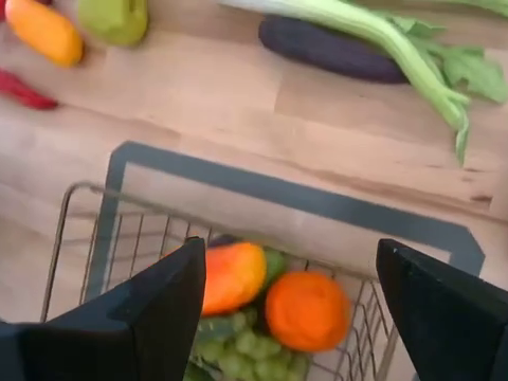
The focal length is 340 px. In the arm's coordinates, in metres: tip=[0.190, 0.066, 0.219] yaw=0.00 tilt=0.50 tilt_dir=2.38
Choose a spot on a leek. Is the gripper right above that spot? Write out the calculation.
Leek: pixel (394, 43)
Where the gripper would land: (367, 208)
Error right in the image ≈ 0.024 m
Error up in the image ≈ 0.142 m
Image right, in the arm's axes = (cos(yaw), sin(yaw)) = (cos(0.00), sin(0.00)) = (1.000, 0.000)
Image up, in the arm's axes = (-sin(yaw), cos(yaw)) = (0.000, 1.000)
Move = error right × image right + error up × image up = 0.024 × (1.000, 0.000) + 0.142 × (0.000, 1.000) = (0.024, 0.142) m
New position = tip + move = (0.190, 0.066) + (0.024, 0.142) = (0.214, 0.208) m
Length of the move = √(0.024² + 0.142²) = 0.144 m
Lined up (within 0.02 m)? 0.144 ≥ 0.02, so no
